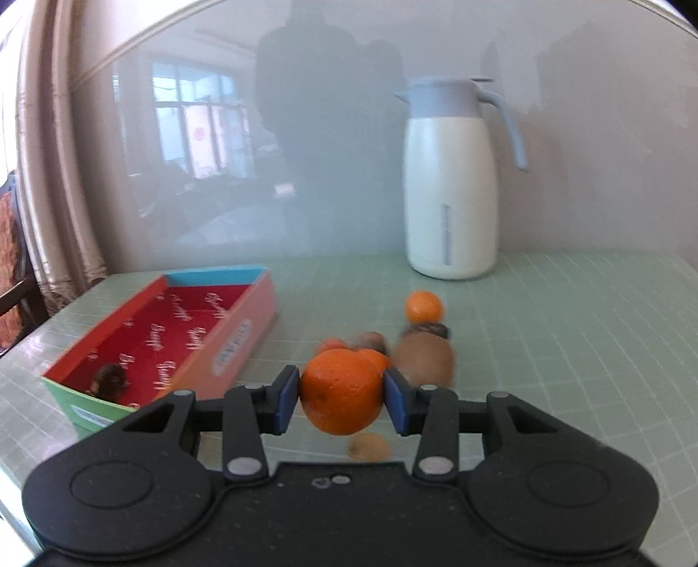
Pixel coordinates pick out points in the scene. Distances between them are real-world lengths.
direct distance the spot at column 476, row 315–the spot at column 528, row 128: 32 cm
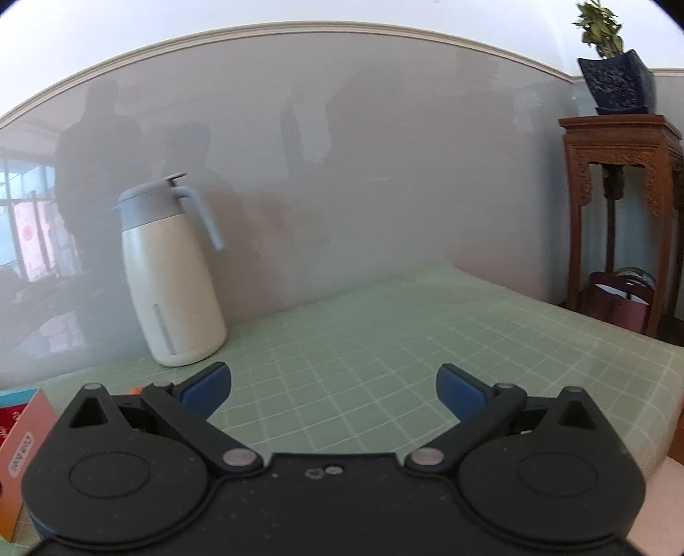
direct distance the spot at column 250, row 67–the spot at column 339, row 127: 20 cm
